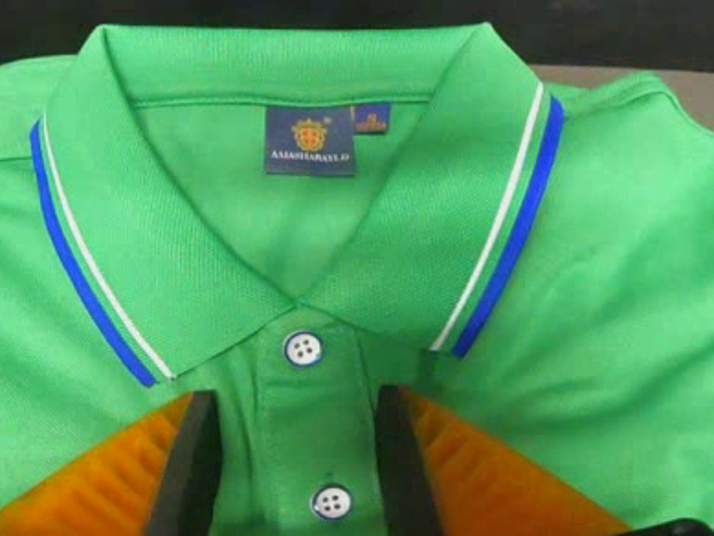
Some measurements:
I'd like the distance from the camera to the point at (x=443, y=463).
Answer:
~11.1 cm
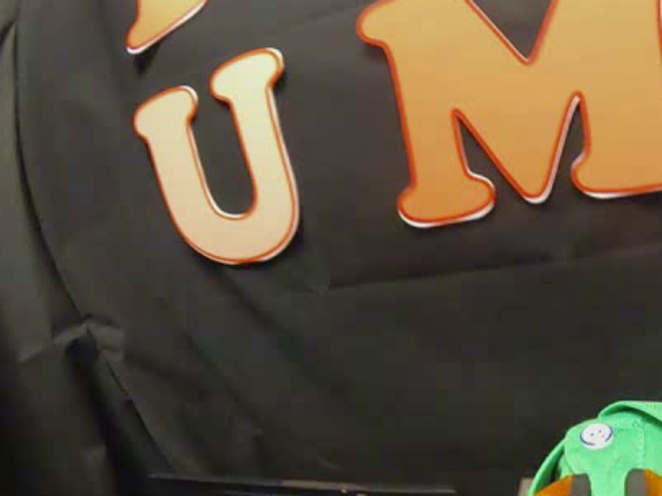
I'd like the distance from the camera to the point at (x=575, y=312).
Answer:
~59.8 cm
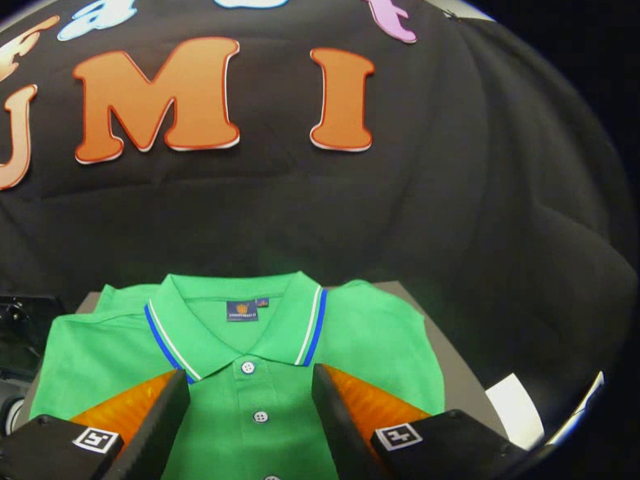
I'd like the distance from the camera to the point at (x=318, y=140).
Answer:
~57.0 cm
